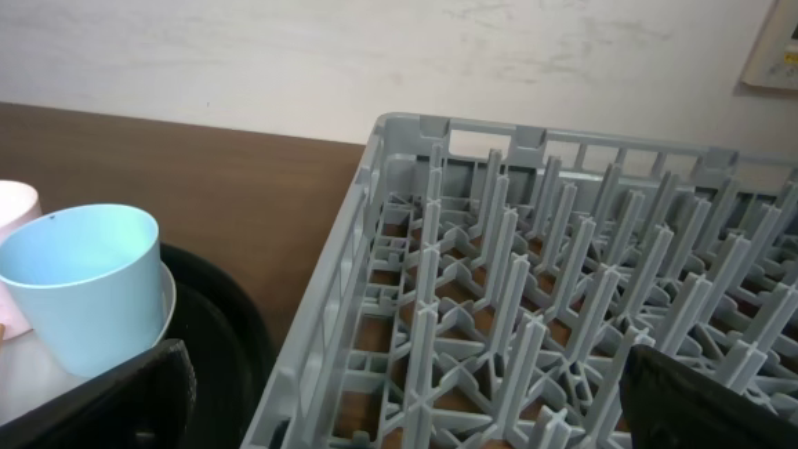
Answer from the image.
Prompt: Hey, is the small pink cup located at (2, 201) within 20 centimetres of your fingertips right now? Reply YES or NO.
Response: NO

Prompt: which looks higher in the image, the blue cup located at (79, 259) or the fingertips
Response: the blue cup located at (79, 259)

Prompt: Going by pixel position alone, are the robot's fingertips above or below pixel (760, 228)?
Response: below

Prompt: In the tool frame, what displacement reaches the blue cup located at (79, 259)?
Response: 19.3 centimetres left, then 6.9 centimetres down, then 15.1 centimetres forward

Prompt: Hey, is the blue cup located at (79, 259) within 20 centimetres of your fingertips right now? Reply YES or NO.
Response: NO

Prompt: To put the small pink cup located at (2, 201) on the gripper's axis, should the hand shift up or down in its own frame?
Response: down

